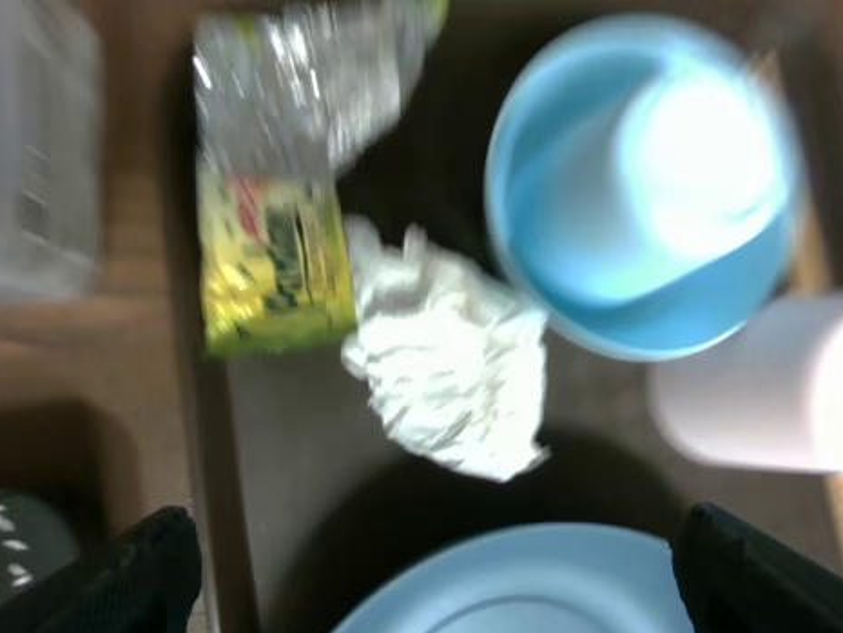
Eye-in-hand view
If the image were rotated 90 degrees counterclockwise, would the white tissue be below or above the yellow-green wrapper?
[A] below
[B] above

B

Would a gripper moving from the white tissue to the yellow-green wrapper need to go leftward in the frame?
[A] no
[B] yes

B

With the least rotation, the arm should get the light-blue bowl at (x=595, y=64) off the edge of the image. Should the camera yaw right or left?
[A] right
[B] left

B

